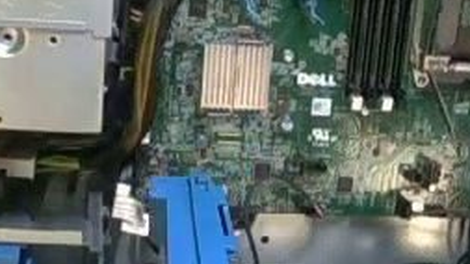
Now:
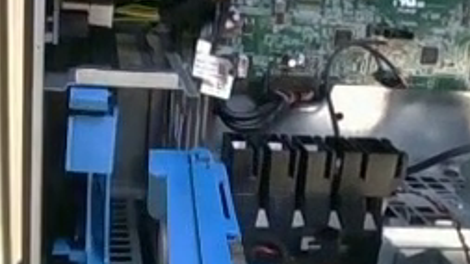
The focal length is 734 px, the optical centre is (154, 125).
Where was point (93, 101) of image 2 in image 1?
[5, 258]
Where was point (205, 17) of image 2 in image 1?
[123, 163]
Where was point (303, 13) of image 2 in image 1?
[225, 149]
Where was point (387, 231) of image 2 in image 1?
out of view
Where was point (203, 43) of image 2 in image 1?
[122, 187]
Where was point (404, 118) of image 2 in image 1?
[325, 241]
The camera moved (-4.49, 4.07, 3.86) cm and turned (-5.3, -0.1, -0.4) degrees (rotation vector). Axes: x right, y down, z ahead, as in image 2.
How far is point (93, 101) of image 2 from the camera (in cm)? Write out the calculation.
In image 1: (5, 258)
Lens distortion: small
With the camera's turn undone = (5, 258) rotated by (5.3, 0.1, 0.4) degrees = (7, 188)
Shift in y = 188 - 101 = 87 px
Pixels from centre = 188 - 125 = 63 px
Depth = (focal length * move down - pixels from centre * move ahead) / shift = (734 * 4.07 - 63 * 3.86) / 87 = (2987.38 - 243.18) / 87 = 2744.2 / 87 = 31.5 cm
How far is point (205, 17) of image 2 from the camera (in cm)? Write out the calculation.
In image 1: (123, 163)
Lens distortion: small
With the camera's turn undone = (123, 163) rotated by (5.3, 0.1, 0.4) degrees = (124, 95)
Shift in x = 124 - 205 = -81 px
Pixels from centre = 124 - 154 = -30 px
Depth = (focal length * move right - pixels from centre * move ahead) / shift = (734 * (-4.49) - (-30) * 3.86) / (-81) = (-3295.66 - (-115.8)) / (-81) = -3179.86 / (-81) = 39.3 cm
